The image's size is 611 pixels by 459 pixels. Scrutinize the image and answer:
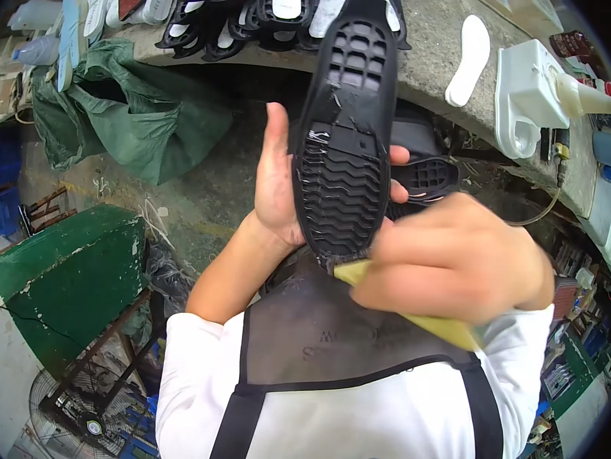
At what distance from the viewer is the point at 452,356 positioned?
17.3cm

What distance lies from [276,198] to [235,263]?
10.1 centimetres

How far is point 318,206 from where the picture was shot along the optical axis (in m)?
0.211

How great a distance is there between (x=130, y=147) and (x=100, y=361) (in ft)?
5.256

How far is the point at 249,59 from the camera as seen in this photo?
0.285m

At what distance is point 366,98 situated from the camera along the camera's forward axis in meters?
0.171

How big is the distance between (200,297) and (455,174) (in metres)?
0.443

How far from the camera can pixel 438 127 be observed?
0.840 meters

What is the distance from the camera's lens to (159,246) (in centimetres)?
116.8

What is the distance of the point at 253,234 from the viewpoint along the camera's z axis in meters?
0.235

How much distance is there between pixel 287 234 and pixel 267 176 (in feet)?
0.206

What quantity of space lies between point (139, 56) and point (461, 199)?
1.707 ft

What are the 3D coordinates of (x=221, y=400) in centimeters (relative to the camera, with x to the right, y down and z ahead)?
(-7.1, 15.3, 15.8)

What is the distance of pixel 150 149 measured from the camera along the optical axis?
489 millimetres

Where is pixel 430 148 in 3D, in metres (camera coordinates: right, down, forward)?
(0.217, -0.139, 0.348)

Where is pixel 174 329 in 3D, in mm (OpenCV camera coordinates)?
(-174, 135, 261)

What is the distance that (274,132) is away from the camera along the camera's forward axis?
0.179 meters
